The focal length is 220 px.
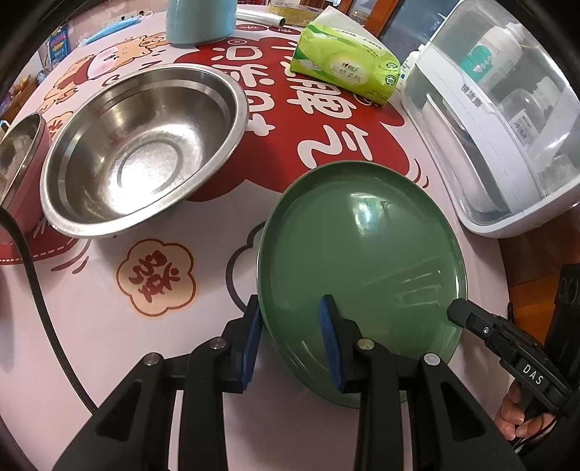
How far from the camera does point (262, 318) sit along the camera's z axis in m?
0.109

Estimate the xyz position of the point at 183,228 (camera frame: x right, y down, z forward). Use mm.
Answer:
(-69, -11, 135)

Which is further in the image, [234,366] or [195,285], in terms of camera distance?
[195,285]

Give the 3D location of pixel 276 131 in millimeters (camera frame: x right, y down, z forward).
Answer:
(-11, -100, 177)

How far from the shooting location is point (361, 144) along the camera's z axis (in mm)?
196

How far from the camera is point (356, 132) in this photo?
7.92 inches

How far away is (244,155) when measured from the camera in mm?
162

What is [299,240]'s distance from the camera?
137mm

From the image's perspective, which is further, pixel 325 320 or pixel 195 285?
pixel 195 285

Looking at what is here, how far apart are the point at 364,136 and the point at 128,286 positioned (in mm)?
246

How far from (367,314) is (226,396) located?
10.4 centimetres

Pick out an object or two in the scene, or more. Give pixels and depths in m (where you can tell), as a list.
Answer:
- black cable (32, 275)
- blue cup (199, 20)
- green tissue pack (344, 61): 0.181 m
- clear lid (508, 120)
- green plate (362, 253): 0.143 m
- red-sided steel bowl (20, 159)

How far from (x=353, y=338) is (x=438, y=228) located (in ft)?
0.431

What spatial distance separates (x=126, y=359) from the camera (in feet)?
0.330

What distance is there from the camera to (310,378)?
10.9 centimetres

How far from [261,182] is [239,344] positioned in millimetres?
115

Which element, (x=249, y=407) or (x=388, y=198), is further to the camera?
(x=388, y=198)

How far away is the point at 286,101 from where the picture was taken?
0.635ft
